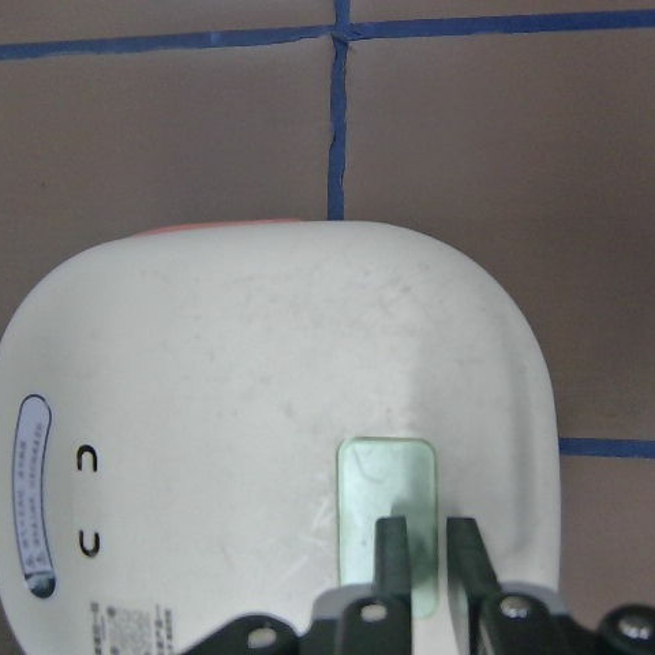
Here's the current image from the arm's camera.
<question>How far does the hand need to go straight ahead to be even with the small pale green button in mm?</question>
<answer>About 20 mm along the axis.</answer>
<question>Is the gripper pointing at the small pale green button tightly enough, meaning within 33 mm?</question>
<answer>yes</answer>
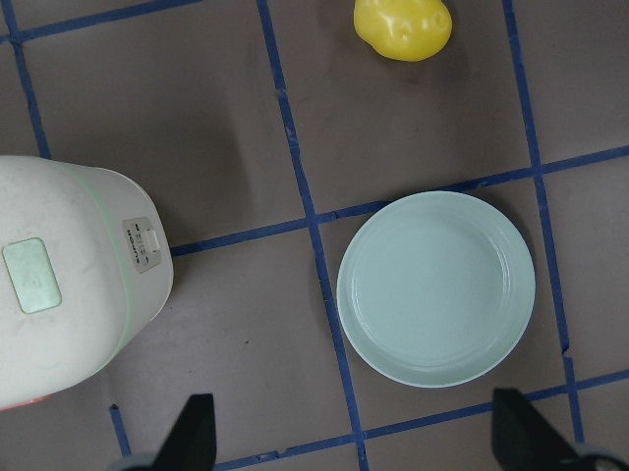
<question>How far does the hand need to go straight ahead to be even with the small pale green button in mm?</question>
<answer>About 126 mm along the axis.</answer>
